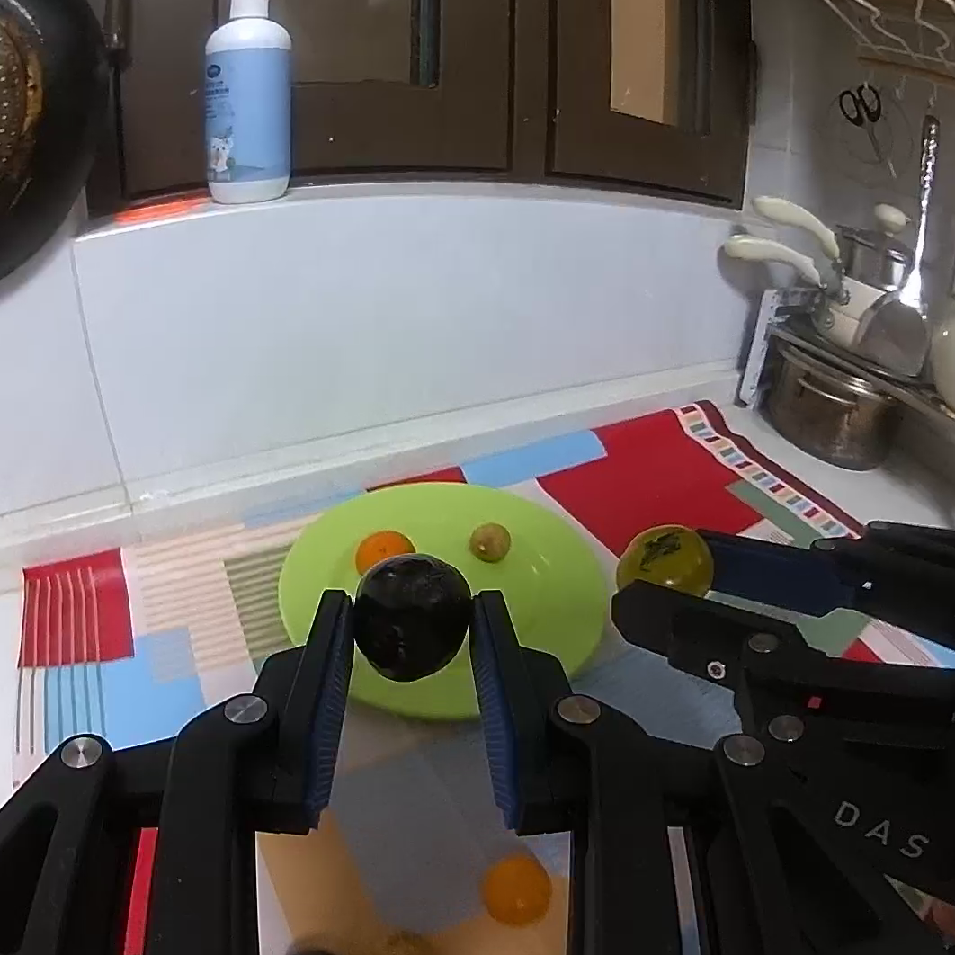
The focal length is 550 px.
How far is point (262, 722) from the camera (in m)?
0.072
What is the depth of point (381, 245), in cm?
37.9
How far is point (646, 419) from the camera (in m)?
0.566
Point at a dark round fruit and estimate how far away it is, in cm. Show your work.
Pixel: (415, 603)
Edges: (355, 599), (464, 635)
Apparent span = sqrt((464 - 355)^2 + (635 - 599)^2) = 115 px
Physical span ≈ 2.4 cm
Depth = focal length * physical span / apparent span = 550 * 2.4 / 115 = 11.5 cm
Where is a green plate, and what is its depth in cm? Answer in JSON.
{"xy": [549, 579], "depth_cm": 37.4}
